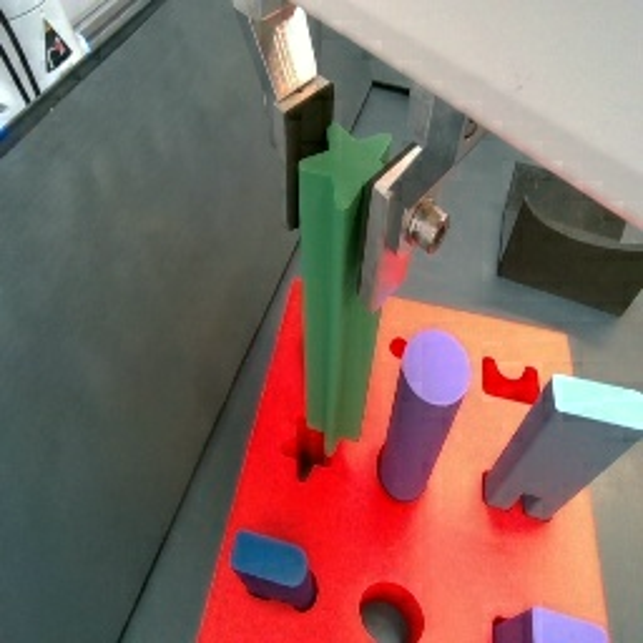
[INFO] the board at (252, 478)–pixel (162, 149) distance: 8.7in
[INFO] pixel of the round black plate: no round black plate in this image
